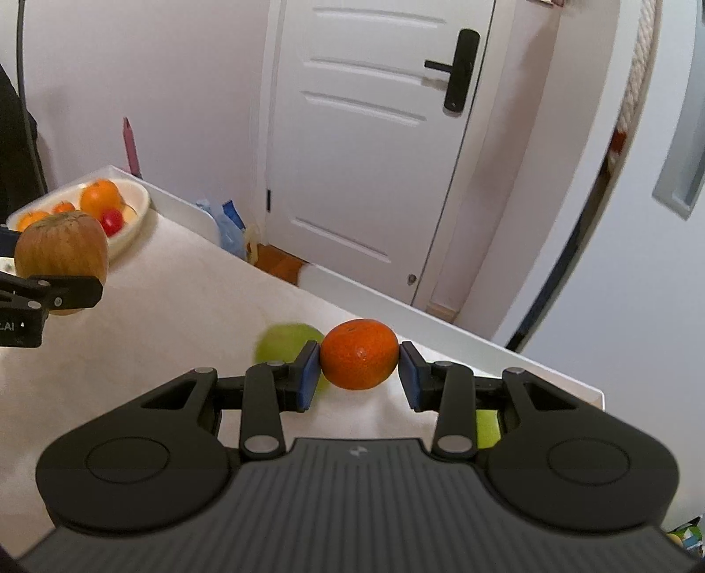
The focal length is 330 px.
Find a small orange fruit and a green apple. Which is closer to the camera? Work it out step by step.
Small orange fruit: pixel (361, 351), depth ≈ 12.5 cm
Green apple: pixel (282, 343), depth ≈ 19.2 cm
Comparison: 12.5 < 19.2
Answer: small orange fruit
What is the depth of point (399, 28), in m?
0.834
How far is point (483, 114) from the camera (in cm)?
86.7
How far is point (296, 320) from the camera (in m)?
0.266
